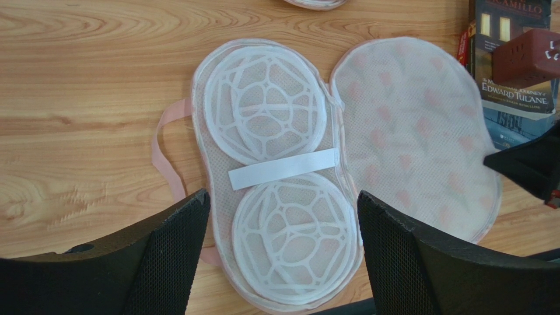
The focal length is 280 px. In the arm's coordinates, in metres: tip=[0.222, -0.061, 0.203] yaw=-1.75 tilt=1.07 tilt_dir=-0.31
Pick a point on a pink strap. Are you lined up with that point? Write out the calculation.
Pink strap: at (180, 110)
Going straight down, the gripper lands at: (244, 204)
Gap right in the picture ≈ -0.081 m
Gap up in the picture ≈ 0.108 m
Picture right, in the arm's axes = (cos(yaw), sin(yaw)) = (cos(-1.75), sin(-1.75)) = (-0.178, -0.984)
Picture up, in the arm's axes = (-sin(yaw), cos(yaw)) = (0.984, -0.178)
Move = gap right * picture right + gap up * picture up = -0.081 * (-0.178, -0.984) + 0.108 * (0.984, -0.178) = (0.121, 0.060) m
Target = tip + move = (0.222, -0.061) + (0.121, 0.060) = (0.343, -0.001) m
Distance to move = sqrt(0.121^2 + 0.060^2) = 0.135 m
Lined up (within 0.02 m)? 0.135 >= 0.02, so no
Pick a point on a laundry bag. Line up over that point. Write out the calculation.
Laundry bag: at (308, 140)
Going straight down, the gripper lands at: (244, 204)
Gap right in the picture ≈ 0.075 m
Gap up in the picture ≈ 0.080 m
Picture right, in the arm's axes = (cos(yaw), sin(yaw)) = (cos(-1.75), sin(-1.75)) = (-0.178, -0.984)
Picture up, in the arm's axes = (-sin(yaw), cos(yaw)) = (0.984, -0.178)
Move = gap right * picture right + gap up * picture up = 0.075 * (-0.178, -0.984) + 0.080 * (0.984, -0.178) = (0.065, -0.088) m
Target = tip + move = (0.222, -0.061) + (0.065, -0.088) = (0.287, -0.149) m
Distance to move = sqrt(0.065^2 + (-0.088)^2) = 0.109 m
Lined up before moving (within 0.02 m)? 0.109 >= 0.02, so no
